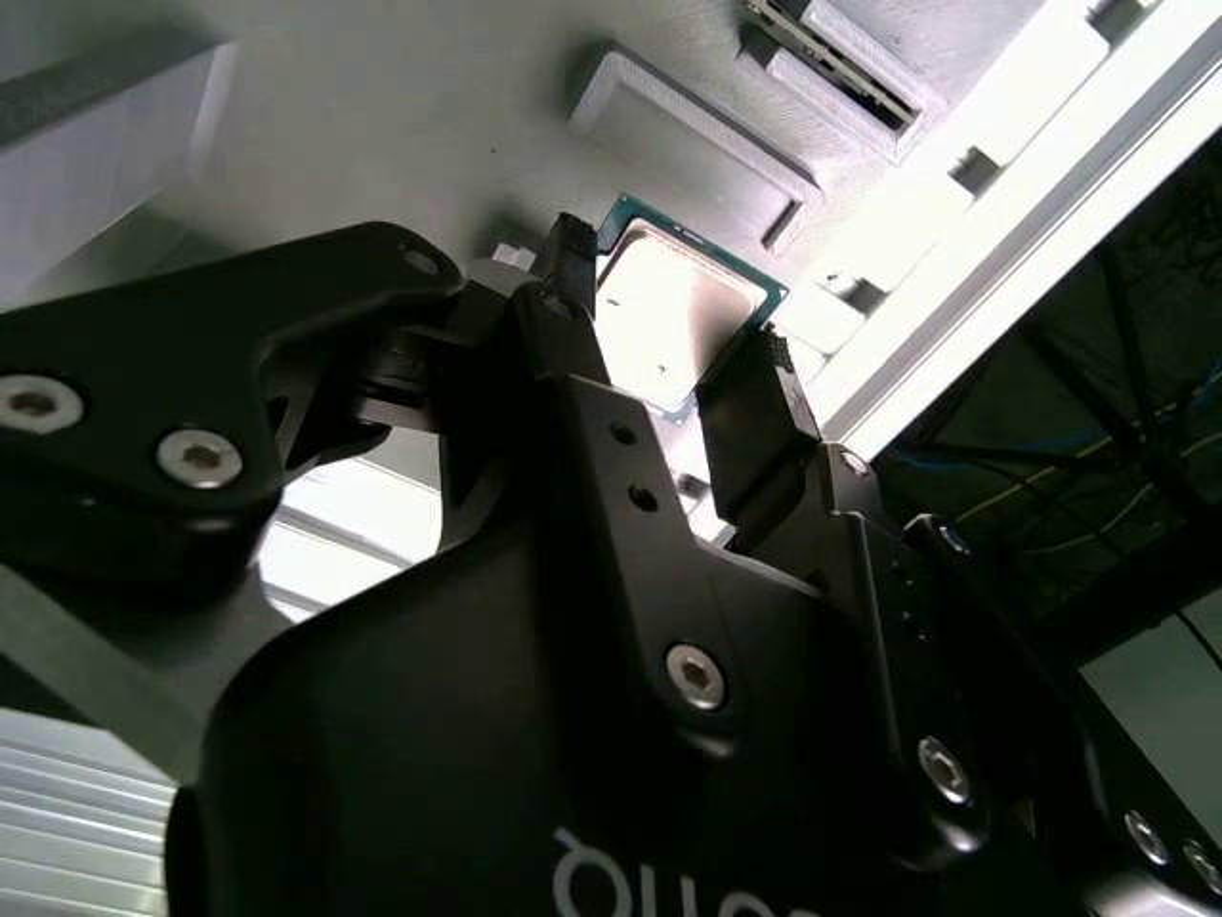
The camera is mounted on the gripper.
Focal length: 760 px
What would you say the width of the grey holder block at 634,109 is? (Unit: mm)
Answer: 17
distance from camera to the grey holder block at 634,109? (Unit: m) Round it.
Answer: 0.16
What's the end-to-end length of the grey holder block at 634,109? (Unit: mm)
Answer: 57
